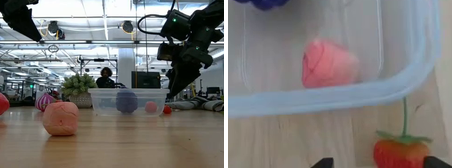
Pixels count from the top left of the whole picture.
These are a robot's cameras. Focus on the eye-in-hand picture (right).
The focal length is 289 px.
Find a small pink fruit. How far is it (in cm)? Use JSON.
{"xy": [329, 63], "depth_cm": 13.1}
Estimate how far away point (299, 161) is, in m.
0.152
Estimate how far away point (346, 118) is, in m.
0.153
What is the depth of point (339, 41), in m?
0.160
